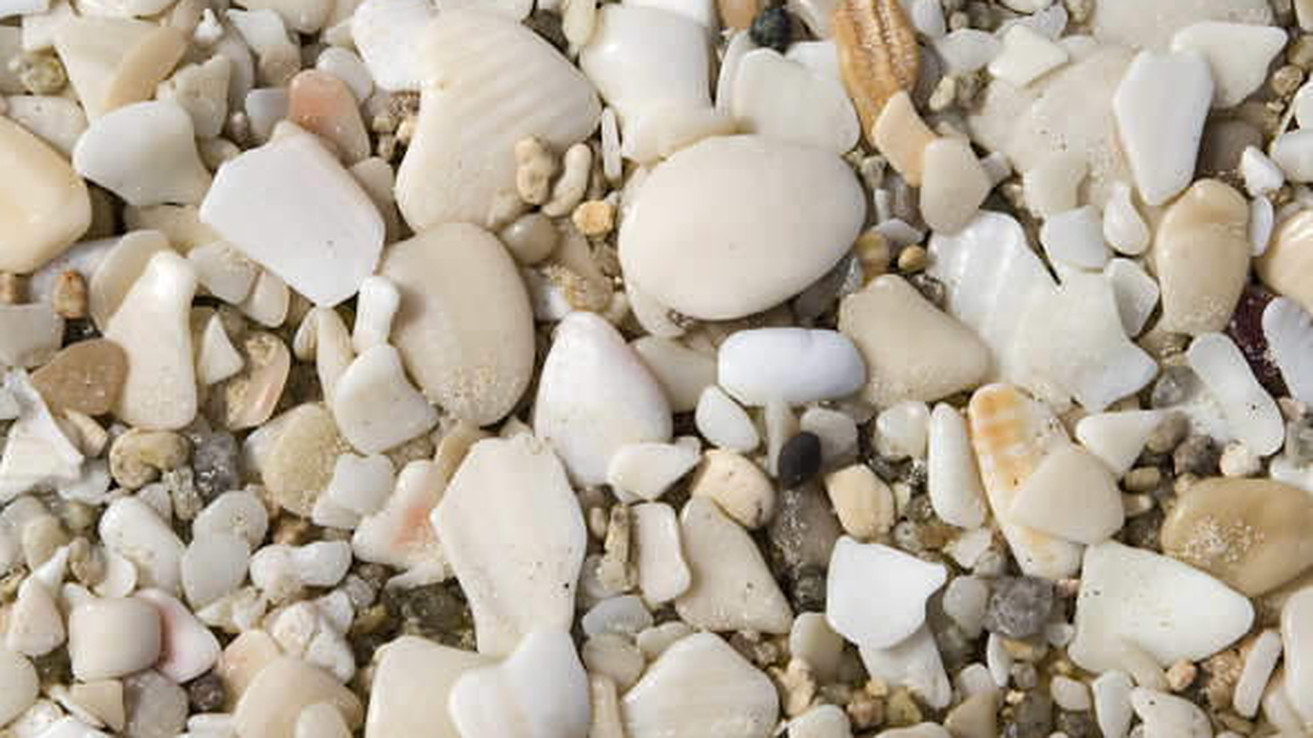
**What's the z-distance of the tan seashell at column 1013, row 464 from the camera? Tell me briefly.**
11.4 inches from the camera.

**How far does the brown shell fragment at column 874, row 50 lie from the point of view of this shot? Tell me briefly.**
Roughly 11.6 inches.

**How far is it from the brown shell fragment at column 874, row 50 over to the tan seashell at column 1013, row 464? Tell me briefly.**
roughly 1.7 inches

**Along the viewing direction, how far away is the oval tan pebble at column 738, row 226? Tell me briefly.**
11.4 inches or so.

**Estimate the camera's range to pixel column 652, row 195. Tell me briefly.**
Approximately 11.5 inches.

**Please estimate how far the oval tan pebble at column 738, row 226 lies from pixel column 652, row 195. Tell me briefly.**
Best guess: 0.4 inches.

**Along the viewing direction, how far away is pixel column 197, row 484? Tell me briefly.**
Approximately 11.5 inches.

